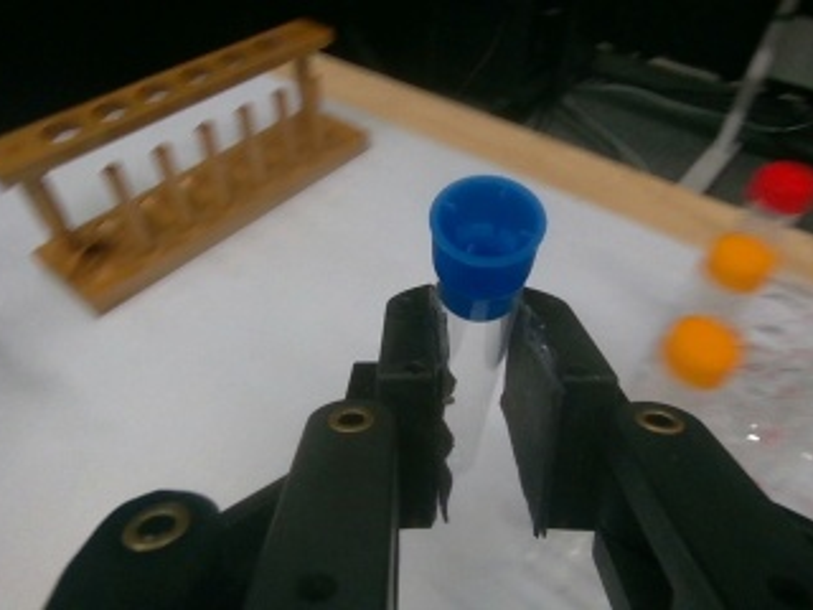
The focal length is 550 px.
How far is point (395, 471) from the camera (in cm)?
6.2
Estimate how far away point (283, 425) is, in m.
0.276
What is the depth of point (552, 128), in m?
1.650
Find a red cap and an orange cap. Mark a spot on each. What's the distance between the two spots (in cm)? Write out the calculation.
Red cap: pixel (788, 184), depth ≈ 20.7 cm
Orange cap: pixel (702, 344), depth ≈ 15.9 cm
Difference in the image plane ≈ 8.1 cm
Depth difference = 20.7 - 15.9 = 4.8 cm
Distance = √(difference in the image plane² + depth difference²) = √(8.1² + 4.8²) = 9.4 cm
